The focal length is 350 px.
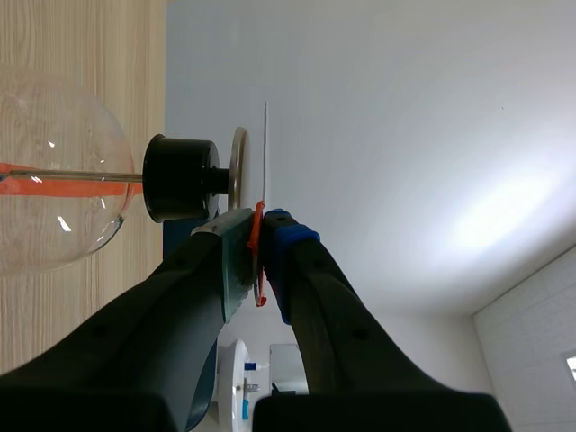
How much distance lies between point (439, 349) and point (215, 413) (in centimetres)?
171.0

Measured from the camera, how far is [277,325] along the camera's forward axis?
2.821 meters

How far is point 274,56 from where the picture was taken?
1036mm

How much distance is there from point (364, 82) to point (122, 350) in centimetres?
116.4

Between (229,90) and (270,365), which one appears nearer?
(229,90)

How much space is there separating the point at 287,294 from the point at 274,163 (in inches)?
52.43

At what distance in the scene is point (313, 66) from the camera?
1062 mm

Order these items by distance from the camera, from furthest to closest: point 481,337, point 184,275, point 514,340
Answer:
point 481,337 > point 514,340 > point 184,275

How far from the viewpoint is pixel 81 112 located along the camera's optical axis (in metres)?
0.299

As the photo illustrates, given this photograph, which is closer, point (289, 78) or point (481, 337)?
point (289, 78)

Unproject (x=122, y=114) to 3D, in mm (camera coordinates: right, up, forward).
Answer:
(-185, 108, 381)

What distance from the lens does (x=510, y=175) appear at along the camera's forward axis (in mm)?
1453

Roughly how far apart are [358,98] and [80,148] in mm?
1000

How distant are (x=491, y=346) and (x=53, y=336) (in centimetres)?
294.1

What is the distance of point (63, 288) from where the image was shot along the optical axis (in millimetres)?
281

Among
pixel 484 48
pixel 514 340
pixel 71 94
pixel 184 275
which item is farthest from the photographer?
pixel 514 340

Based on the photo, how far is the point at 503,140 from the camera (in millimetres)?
1301

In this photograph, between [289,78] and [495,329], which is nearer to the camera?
[289,78]

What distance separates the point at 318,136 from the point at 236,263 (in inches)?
48.35

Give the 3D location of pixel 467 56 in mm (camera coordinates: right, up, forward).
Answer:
(518, 468, 1034)

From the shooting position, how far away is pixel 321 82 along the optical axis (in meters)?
1.106

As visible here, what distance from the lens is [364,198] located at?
1596mm

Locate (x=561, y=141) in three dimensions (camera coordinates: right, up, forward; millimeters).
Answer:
(1002, 270, 1300)
